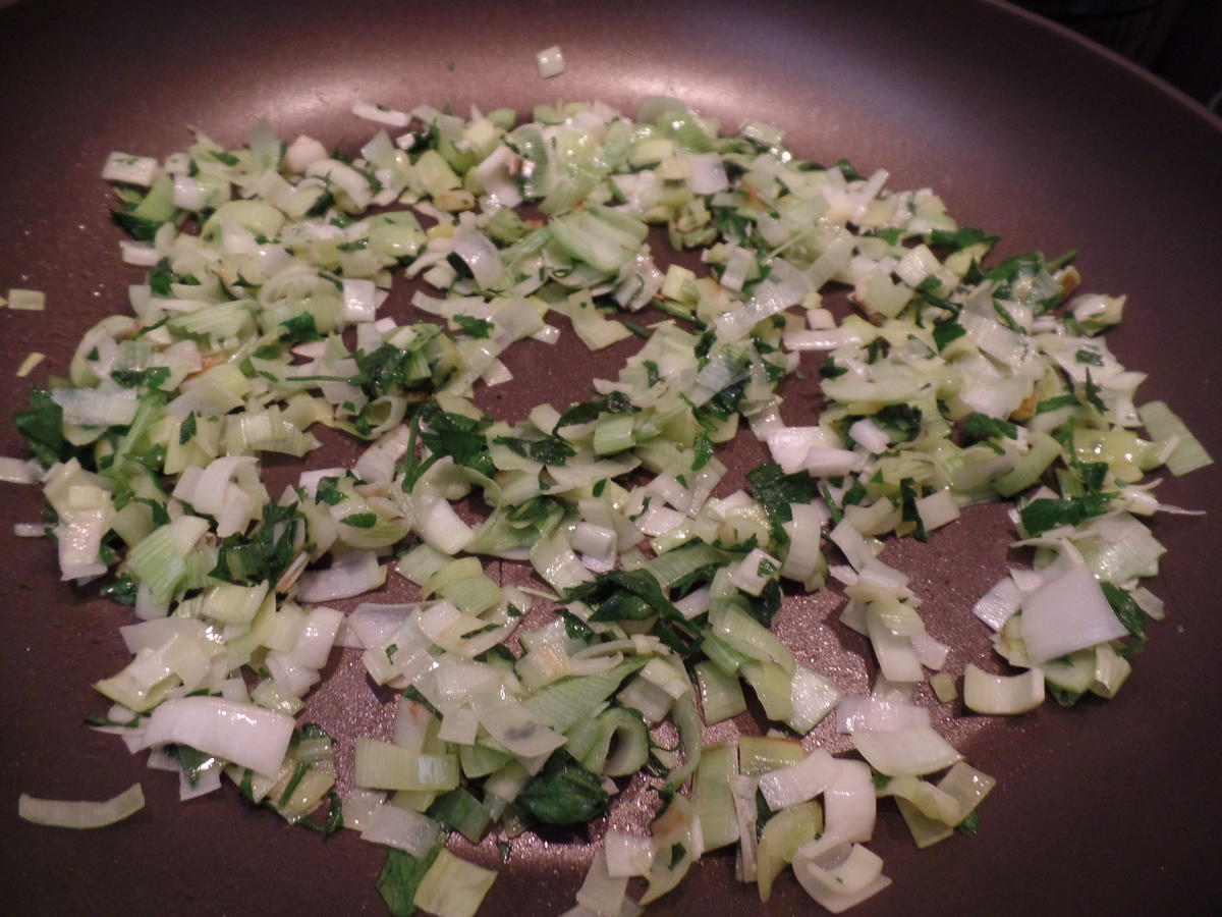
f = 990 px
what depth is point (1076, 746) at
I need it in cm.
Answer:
21.9
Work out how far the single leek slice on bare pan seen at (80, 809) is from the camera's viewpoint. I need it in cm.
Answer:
19.7
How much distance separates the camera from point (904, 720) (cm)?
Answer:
21.9
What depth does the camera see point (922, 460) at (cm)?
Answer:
24.3
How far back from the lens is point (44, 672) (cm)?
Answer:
21.4
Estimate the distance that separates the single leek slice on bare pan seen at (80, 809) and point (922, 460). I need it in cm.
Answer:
20.0
